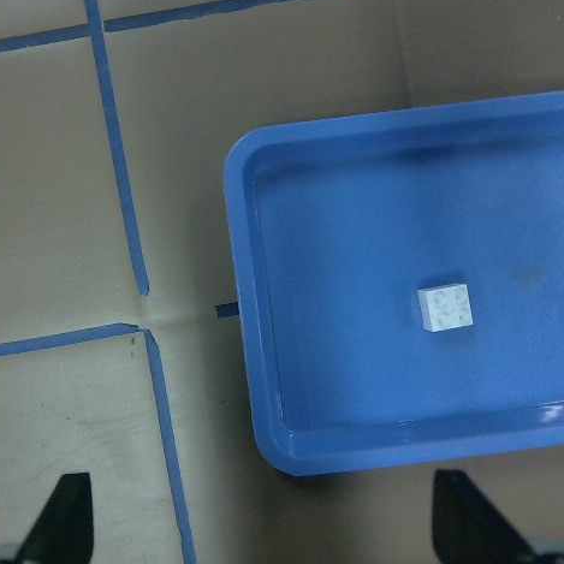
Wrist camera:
Q1. Please report the left/right offset of the block at <444, 304> from the gripper. Report lengths in centimetres. Count left as positive.
A1. -15.9

Q2. vertical offset, wrist-cam image, gripper line to the block at <444, 304>
Report lengths in centimetres. Positive means up.
A2. 0.8

Q3. How far ahead, along the approach direction, is the block at <444, 304> from the gripper fingers? Report lengths in centimetres.
A3. 27.0

